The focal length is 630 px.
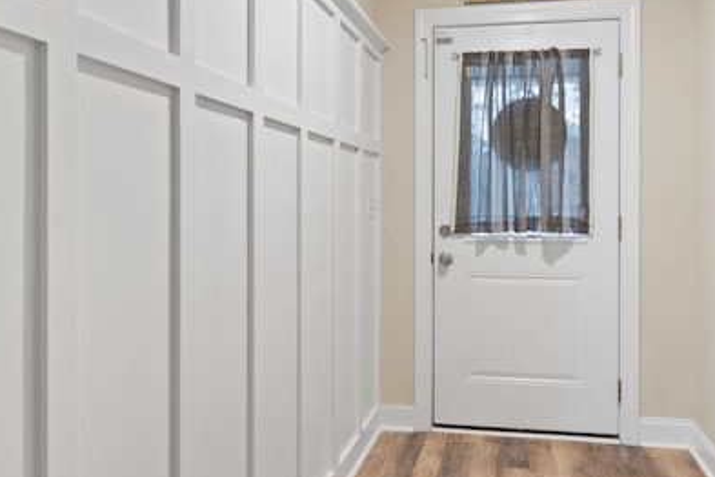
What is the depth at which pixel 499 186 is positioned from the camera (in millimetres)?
3061

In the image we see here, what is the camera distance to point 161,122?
1258 millimetres

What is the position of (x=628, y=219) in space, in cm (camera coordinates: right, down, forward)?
(131, -9, 294)

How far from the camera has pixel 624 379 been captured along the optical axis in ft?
9.73

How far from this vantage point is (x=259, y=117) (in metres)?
1.69

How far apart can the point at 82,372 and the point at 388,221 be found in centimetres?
230

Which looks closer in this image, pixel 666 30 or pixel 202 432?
pixel 202 432

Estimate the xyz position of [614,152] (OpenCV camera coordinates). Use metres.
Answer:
(1.25, -0.42, 2.96)

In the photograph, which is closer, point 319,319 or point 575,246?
point 319,319

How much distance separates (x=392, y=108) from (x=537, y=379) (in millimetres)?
1555

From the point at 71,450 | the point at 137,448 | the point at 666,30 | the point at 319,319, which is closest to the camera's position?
the point at 71,450

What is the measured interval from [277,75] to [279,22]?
16 cm

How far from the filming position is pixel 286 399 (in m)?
1.94

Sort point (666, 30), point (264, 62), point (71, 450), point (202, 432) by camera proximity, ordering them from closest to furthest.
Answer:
point (71, 450) → point (202, 432) → point (264, 62) → point (666, 30)

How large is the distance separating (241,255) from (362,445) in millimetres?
1566

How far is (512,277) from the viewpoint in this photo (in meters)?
3.10

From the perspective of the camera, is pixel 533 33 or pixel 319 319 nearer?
pixel 319 319

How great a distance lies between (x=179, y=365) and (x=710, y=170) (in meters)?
2.35

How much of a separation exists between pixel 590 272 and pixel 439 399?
1.00 m

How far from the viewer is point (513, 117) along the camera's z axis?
3037 mm

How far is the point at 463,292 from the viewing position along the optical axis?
318 centimetres

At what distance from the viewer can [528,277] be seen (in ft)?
10.1

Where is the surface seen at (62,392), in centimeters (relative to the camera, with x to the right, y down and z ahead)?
(-43, 22, 98)
